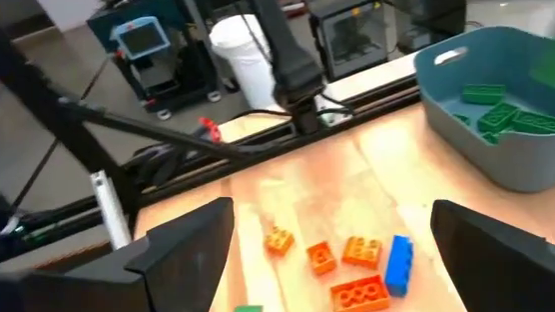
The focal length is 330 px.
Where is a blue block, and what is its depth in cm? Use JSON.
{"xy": [400, 257], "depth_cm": 38.0}
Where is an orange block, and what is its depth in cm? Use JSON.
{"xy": [358, 296], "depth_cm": 37.3}
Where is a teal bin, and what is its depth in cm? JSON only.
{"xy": [531, 161], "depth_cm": 38.7}
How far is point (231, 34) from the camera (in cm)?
198.9
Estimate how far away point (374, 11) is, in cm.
226.5
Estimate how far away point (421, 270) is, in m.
0.394
